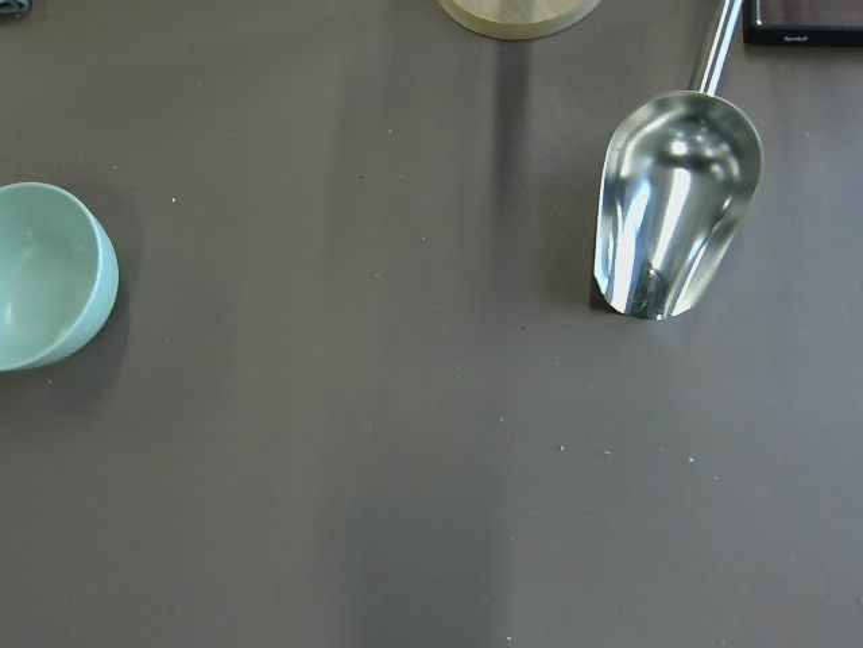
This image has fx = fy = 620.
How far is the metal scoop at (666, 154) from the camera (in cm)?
39.3
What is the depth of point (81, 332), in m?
0.440
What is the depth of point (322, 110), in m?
0.491
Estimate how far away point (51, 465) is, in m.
0.446
